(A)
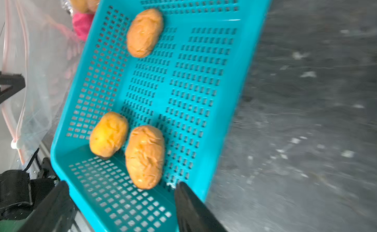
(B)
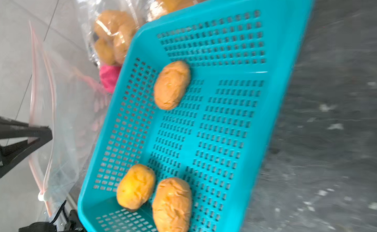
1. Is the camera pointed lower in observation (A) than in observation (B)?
yes
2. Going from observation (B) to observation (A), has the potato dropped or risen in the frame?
risen
